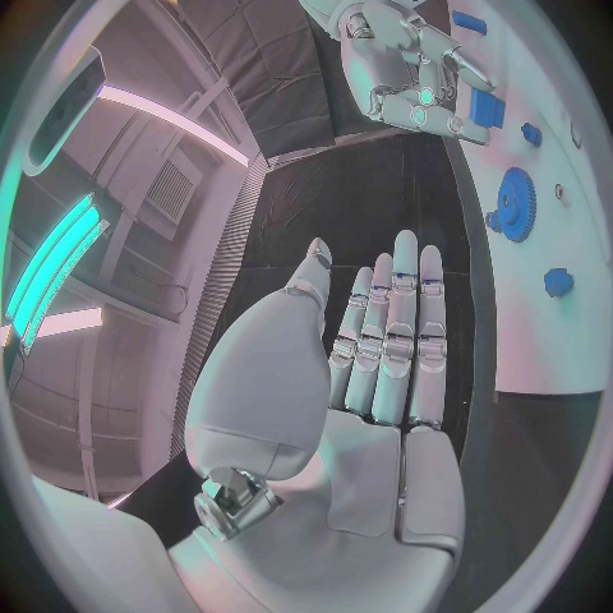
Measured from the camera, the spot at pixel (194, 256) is 160 centimetres away.
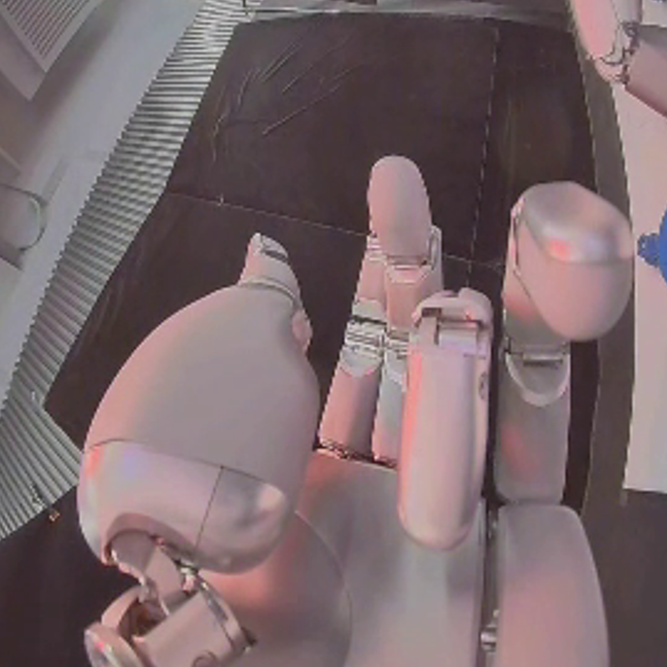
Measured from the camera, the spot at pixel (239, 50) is 112 centimetres away.
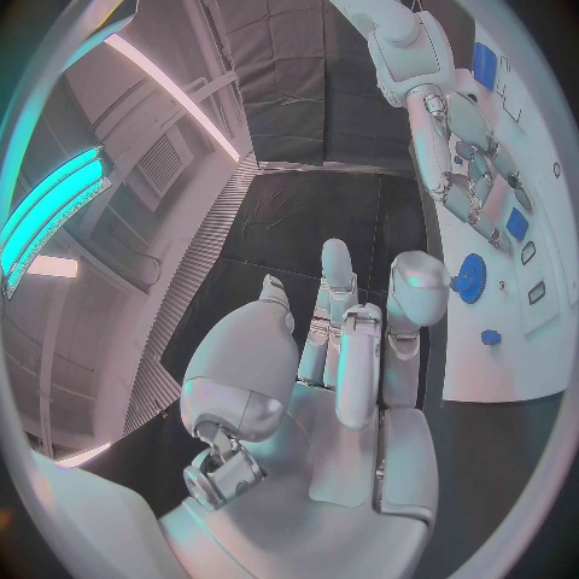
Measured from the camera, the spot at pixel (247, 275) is 98 centimetres away.
